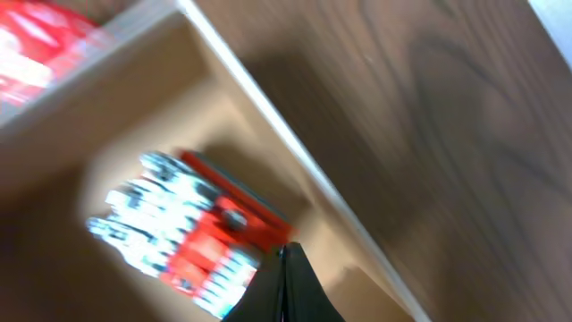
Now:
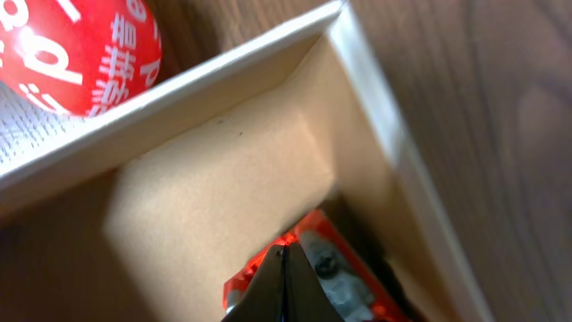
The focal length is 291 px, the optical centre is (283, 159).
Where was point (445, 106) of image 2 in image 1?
[356, 74]
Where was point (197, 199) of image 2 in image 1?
hidden
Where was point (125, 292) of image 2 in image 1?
[118, 266]
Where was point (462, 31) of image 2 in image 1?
[357, 14]
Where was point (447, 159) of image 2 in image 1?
[367, 116]
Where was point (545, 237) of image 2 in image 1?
[465, 167]
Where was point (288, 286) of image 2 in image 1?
on the gripper
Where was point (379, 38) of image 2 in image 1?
[291, 30]
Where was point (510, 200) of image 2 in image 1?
[429, 141]
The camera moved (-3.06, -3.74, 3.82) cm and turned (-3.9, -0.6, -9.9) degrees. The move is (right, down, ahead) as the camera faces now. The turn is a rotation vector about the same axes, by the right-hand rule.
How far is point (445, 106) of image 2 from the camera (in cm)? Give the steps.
Same point in image 1: (356, 74)
Lens distortion: small
With the camera's turn undone = (356, 74) rotated by (3.9, 0.6, 9.9) degrees = (376, 66)
Parallax in x = 376 - 445 = -69 px
Pixels from centre = 376 - 283 = 93 px
Depth = (focal length * move right - pixels from centre * move ahead) / parallax = (291 * (-3.06) - 93 * 3.82) / (-69) = (-890.46 - 355.26) / (-69) = -1245.72 / (-69) = 18.1 cm
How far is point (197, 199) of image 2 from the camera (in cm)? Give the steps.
Same point in image 1: hidden, so can't triangulate
Depth: about 16.9 cm
